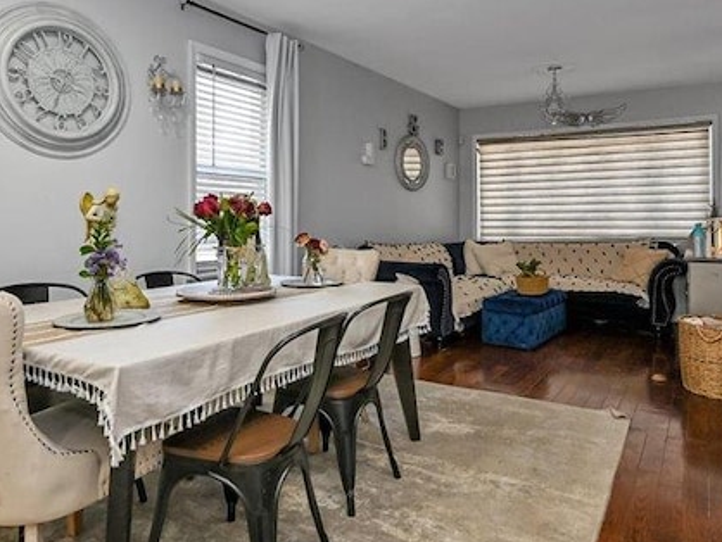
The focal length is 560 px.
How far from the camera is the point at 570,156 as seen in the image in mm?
6511

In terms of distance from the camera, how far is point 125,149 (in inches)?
129

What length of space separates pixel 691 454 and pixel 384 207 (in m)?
3.62

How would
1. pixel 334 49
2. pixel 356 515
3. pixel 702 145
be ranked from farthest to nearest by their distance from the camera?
pixel 702 145 > pixel 334 49 > pixel 356 515

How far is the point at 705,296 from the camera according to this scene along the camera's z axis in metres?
4.32

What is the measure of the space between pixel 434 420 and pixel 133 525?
5.30 ft

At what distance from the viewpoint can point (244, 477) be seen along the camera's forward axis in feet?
5.53

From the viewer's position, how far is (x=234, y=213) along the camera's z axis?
237 cm

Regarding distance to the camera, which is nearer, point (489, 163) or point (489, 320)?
point (489, 320)

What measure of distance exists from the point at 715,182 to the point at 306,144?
4.36 meters

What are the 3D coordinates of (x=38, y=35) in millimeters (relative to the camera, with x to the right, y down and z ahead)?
(-1643, -1212, 2813)

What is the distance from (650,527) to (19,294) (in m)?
2.75

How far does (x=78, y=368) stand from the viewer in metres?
1.45

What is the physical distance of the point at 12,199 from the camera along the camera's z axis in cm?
280

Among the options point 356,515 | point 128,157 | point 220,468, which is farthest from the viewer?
point 128,157

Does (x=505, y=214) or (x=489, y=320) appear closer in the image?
(x=489, y=320)

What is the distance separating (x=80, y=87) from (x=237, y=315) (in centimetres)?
183

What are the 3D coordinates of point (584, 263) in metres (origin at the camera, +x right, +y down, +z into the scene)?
(2.50, -0.10, 6.13)

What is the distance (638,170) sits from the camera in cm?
612

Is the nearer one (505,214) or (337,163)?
(337,163)

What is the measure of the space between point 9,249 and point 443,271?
307 cm

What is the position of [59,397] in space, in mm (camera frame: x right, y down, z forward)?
(-1162, 480, 2263)

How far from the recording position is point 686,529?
6.89 ft
